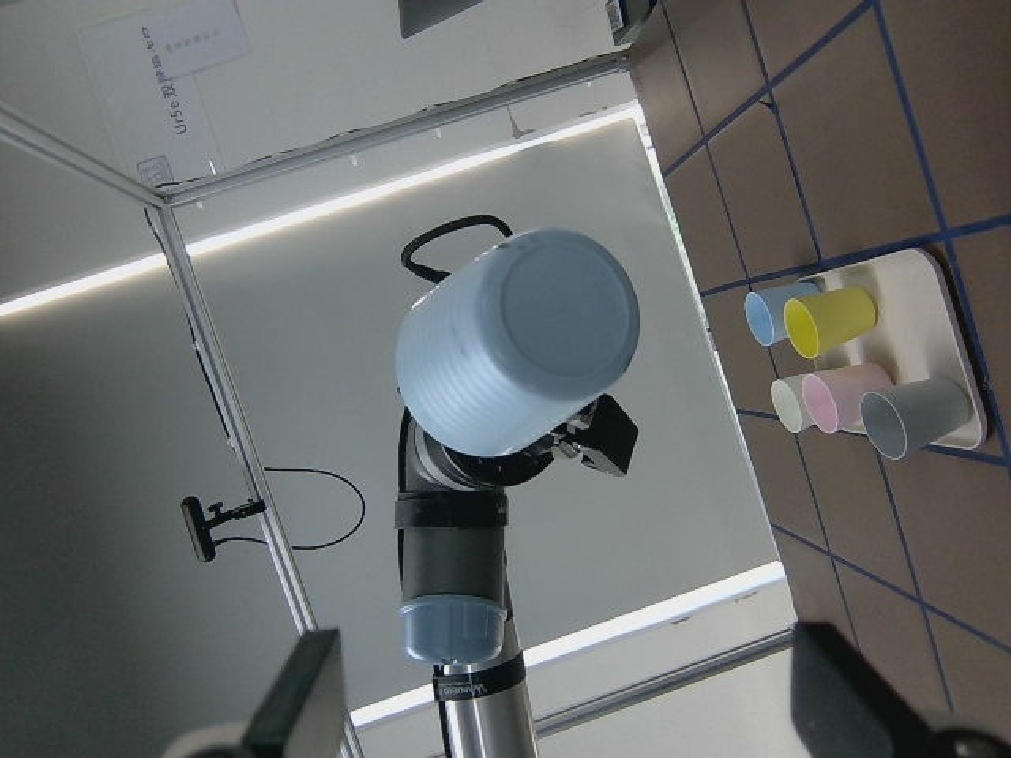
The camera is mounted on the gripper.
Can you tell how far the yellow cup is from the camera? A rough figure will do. about 34 inches
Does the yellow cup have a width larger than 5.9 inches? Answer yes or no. no
